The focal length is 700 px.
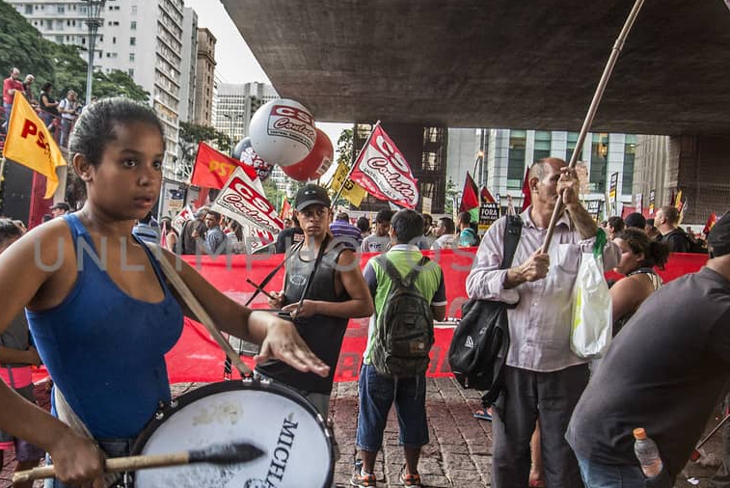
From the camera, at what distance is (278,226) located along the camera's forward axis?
10.3m

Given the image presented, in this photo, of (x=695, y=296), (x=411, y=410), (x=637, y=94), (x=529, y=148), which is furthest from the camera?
(x=529, y=148)

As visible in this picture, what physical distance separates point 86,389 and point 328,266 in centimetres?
322

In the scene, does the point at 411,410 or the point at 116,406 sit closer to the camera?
the point at 116,406

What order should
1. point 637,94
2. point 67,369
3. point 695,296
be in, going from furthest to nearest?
1. point 637,94
2. point 695,296
3. point 67,369

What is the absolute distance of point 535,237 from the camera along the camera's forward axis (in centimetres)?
502

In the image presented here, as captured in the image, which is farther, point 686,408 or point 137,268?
point 686,408

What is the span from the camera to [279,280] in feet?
30.4

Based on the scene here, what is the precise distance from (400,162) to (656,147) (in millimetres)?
25378

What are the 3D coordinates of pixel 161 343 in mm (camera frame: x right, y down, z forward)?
(-622, 303, 2057)

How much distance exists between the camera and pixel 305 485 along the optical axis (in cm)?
183

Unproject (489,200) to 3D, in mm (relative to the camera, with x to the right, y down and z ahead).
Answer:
(3451, -1269, 21300)

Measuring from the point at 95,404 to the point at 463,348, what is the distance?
10.5 feet

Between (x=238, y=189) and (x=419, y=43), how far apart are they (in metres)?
9.24

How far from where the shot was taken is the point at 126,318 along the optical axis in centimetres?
194

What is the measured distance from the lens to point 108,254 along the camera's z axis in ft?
6.55

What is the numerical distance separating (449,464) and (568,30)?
12.4 metres

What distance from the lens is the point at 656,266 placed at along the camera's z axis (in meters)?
7.10

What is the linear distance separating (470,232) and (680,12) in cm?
590

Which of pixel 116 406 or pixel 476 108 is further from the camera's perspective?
pixel 476 108

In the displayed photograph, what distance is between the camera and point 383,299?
540 centimetres

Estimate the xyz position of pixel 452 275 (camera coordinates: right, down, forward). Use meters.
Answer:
(1.06, 0.41, 9.32)

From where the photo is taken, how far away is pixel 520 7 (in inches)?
583
